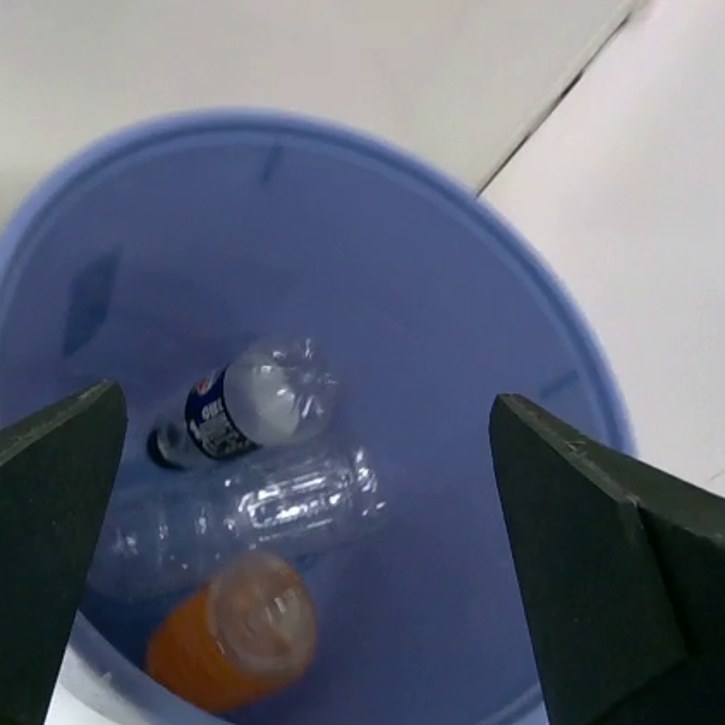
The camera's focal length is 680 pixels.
If the hand sits mid-frame, which side of it, left or right, has more room to spare because of the blue bin seen at (196, 236)? Format: JSON
Answer:
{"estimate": "right"}
Cutting the print down the middle and keeping only the right piece, would you still have most of the dark blue label seen at (212, 426)? Format: JSON
Answer:
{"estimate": "no"}
